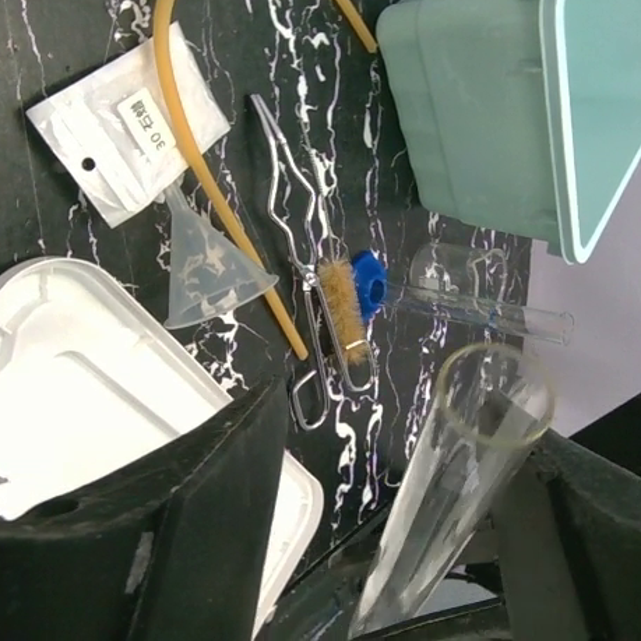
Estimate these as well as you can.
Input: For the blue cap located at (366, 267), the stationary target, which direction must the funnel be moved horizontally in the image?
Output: right
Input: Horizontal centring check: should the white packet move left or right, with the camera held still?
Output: right
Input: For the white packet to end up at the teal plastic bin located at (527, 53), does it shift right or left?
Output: right
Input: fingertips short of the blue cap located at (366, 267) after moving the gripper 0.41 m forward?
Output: nope
